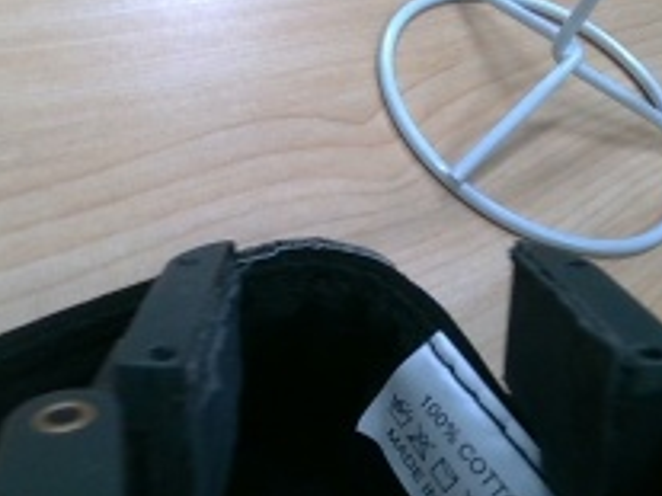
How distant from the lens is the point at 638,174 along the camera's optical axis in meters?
0.278

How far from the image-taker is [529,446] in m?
0.093

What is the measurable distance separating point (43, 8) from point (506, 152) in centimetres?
17.0

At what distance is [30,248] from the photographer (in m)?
0.181

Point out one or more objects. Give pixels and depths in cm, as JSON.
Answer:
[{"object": "white care label", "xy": [465, 468], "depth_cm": 9.5}]

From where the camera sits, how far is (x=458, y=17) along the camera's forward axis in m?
0.297

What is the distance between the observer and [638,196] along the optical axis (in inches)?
10.64

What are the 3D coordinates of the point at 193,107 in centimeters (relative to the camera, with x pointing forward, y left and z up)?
(22.5, 4.5, 4.6)

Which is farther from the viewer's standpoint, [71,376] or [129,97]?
[129,97]

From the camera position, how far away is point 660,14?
35.2 cm

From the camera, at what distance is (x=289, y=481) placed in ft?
0.536

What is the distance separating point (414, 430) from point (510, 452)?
16 millimetres

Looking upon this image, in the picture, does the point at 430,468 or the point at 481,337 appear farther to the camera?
the point at 481,337

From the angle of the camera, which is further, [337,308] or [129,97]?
[129,97]

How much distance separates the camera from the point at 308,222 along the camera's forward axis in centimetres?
21.5

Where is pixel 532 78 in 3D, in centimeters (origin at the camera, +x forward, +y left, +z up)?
(29.1, -8.3, 7.0)

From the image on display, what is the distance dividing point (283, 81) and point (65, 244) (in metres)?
0.099

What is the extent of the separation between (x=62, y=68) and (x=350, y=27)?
0.111m
